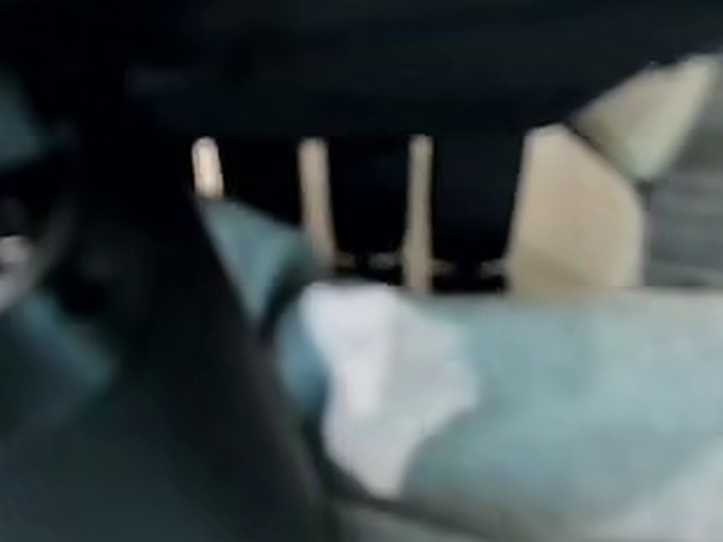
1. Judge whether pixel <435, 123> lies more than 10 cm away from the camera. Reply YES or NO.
NO
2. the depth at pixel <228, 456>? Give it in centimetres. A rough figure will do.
8 cm, roughly.
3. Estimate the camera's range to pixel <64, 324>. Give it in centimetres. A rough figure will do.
I'd say 6 cm.
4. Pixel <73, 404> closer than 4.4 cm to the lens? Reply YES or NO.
NO
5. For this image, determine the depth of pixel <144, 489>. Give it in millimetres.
It's 71 mm away.
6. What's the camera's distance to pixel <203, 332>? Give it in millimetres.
Somewhere near 73 mm.
